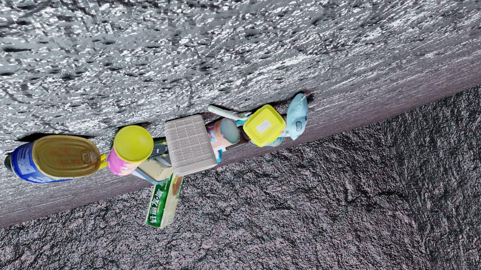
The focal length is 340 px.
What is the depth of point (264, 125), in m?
0.810
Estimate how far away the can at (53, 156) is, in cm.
57.9
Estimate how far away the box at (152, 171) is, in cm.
93.0
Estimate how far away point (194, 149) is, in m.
0.680
